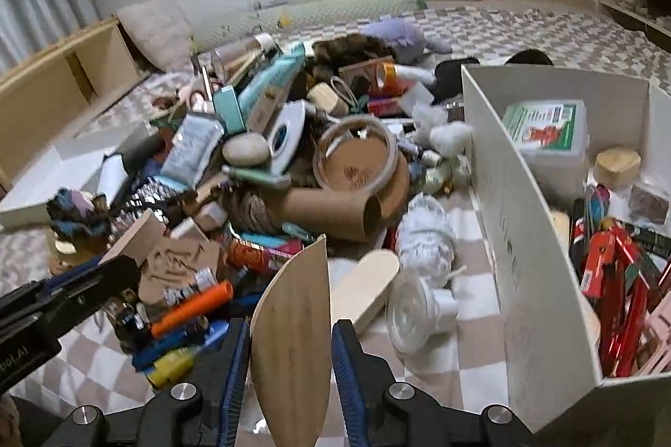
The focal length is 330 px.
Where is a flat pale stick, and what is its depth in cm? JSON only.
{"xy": [367, 288], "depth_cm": 23.5}
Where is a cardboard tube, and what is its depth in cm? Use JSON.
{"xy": [331, 210], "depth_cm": 27.8}
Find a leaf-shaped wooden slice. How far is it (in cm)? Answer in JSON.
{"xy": [291, 391], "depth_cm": 10.1}
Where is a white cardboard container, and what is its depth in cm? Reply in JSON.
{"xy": [498, 218], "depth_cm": 21.0}
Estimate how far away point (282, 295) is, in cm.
12.3
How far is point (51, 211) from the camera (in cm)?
31.9
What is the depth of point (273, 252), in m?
0.28
